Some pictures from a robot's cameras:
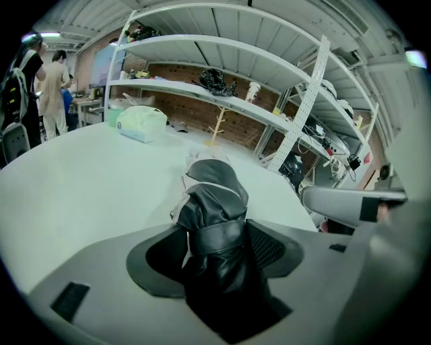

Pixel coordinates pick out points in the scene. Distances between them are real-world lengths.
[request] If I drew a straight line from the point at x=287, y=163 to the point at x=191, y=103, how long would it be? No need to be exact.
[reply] Approx. 138 cm.
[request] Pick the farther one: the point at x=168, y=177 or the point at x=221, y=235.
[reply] The point at x=168, y=177.
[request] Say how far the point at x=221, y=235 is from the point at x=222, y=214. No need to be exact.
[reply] Approx. 2 cm.
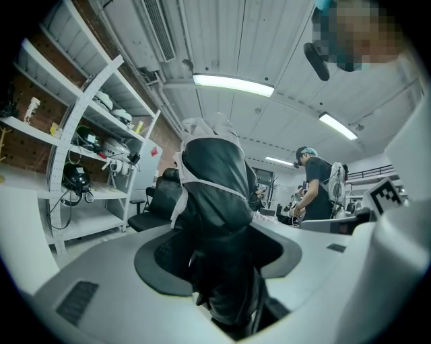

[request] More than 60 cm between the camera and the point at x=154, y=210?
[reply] Yes.
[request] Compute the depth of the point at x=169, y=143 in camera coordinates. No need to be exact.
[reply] Approx. 309 cm.
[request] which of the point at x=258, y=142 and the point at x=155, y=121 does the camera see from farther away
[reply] The point at x=258, y=142.
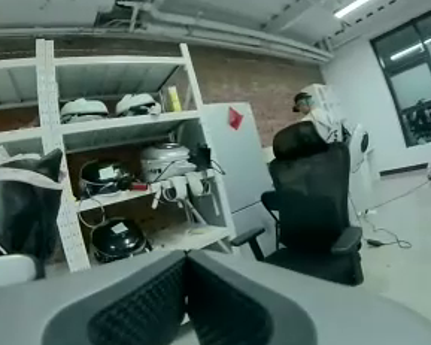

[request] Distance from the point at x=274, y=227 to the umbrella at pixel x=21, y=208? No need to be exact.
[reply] Approx. 186 cm.
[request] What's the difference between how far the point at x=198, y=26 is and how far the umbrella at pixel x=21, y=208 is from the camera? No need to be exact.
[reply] Approx. 198 cm.
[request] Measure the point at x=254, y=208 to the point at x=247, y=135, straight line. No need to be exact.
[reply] Approx. 59 cm.
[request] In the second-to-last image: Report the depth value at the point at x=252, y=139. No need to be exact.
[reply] Approx. 329 cm.
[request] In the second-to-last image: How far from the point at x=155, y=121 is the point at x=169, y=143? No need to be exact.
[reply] Approx. 180 cm.
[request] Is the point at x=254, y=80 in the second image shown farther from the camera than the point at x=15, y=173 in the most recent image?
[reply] Yes.
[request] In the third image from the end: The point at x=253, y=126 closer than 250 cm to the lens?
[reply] Yes.
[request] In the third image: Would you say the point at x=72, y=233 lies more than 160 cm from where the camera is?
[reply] No.
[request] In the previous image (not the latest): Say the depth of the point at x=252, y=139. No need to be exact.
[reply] Approx. 331 cm.
